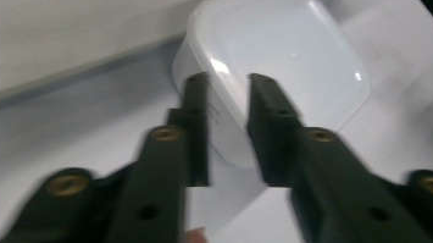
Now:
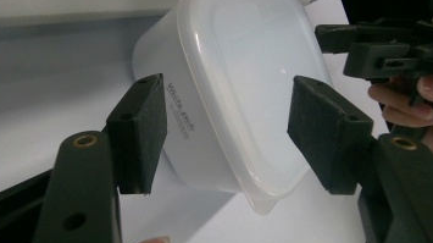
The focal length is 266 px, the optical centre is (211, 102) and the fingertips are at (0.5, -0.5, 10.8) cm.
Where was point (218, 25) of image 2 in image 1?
[222, 32]
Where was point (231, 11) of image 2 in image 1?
[232, 19]
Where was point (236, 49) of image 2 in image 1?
[242, 47]
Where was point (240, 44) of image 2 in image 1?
[246, 42]
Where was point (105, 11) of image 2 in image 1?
[145, 43]
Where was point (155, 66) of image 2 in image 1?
[187, 74]
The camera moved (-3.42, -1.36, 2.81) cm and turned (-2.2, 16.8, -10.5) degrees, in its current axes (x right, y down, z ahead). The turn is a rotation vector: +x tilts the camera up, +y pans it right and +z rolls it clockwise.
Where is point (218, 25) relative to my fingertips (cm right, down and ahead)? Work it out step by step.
Match in image 1: (222, 32)
Lens distortion: small
Corrected for the turn = (222, 32) rotated by (2.2, -16.8, 10.5) degrees = (157, 15)
Parallax in x = 157 - 218 = -61 px
Pixels from centre = 157 - 211 = -54 px
Depth = (focal length * move right - pixels from centre * move ahead) / parallax = (266 * (-3.42) - (-54) * 2.81) / (-61) = (-909.72 - (-151.74)) / (-61) = -757.98 / (-61) = 12.4 cm
Right of the camera = (x - centre x) * depth / focal length = (218 - 211) * 12.4 / 266 = 0.3 cm
Down from the camera = (y - centre y) * depth / focal length = (25 - 102) * 12.4 / 266 = -3.6 cm
Offset = (right, down, depth) - fingertips = (0.3, -3.6, 12.4) - (0.5, -0.5, 10.8) = (-0.2, -3.1, 1.6) cm
Between the fingers? no
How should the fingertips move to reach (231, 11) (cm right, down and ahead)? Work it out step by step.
Match in image 1: (232, 19)
Lens distortion: small
Corrected for the turn = (232, 19) rotated by (2.2, -16.8, 10.5) degrees = (170, 5)
Parallax in x = 170 - 231 = -61 px
Pixels from centre = 170 - 211 = -41 px
Depth = (focal length * move right - pixels from centre * move ahead) / parallax = (266 * (-3.42) - (-41) * 2.81) / (-61) = (-909.72 - (-115.21)) / (-61) = -794.51 / (-61) = 13.0 cm
Right of the camera = (x - centre x) * depth / focal length = (231 - 211) * 13.0 / 266 = 1.0 cm
Down from the camera = (y - centre y) * depth / focal length = (11 - 102) * 13.0 / 266 = -4.4 cm
Offset = (right, down, depth) - fingertips = (1.0, -4.4, 13.0) - (0.5, -0.5, 10.8) = (0.5, -3.9, 2.2) cm
Between the fingers? no
